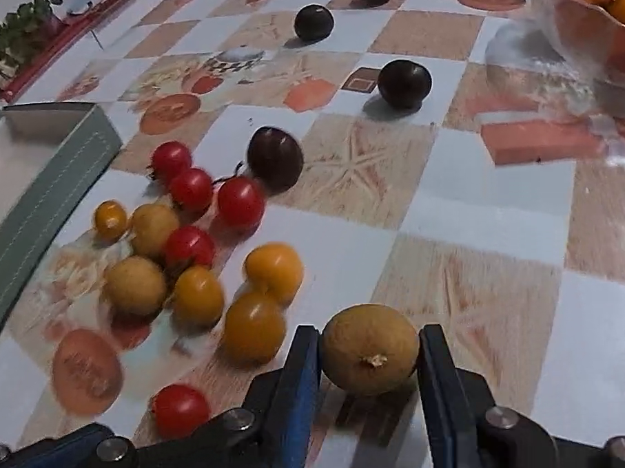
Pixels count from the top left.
(1) Pushing the small red tomato located at <179, 407> away from the tan round fruit located at <371, 345>: right or left, camera view?
A: left
B: right
Solution: A
(2) If things can only be pushed leftward in the camera's view, which of the tan round fruit located at <371, 345> or the small red tomato located at <179, 407> should be pushed to widen the gap between them?
A: the small red tomato
B: the tan round fruit
Solution: A
